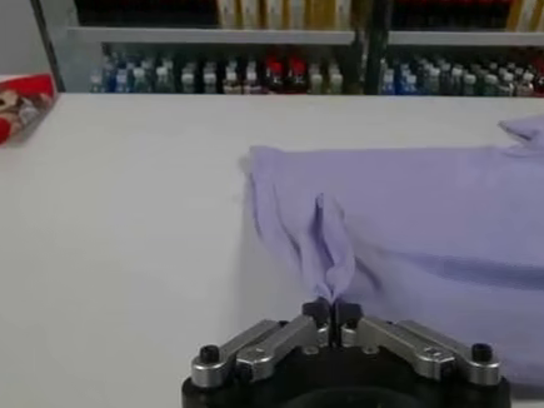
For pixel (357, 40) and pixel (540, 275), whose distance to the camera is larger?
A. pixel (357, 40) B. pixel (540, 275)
A. pixel (357, 40)
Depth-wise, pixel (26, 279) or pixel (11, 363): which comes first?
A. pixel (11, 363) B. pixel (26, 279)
A. pixel (11, 363)
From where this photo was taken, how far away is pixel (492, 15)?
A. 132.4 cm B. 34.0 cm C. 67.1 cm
A. 132.4 cm
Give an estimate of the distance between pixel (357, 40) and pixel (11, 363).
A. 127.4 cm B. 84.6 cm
A. 127.4 cm
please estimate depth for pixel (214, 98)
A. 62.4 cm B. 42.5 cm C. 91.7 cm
A. 62.4 cm
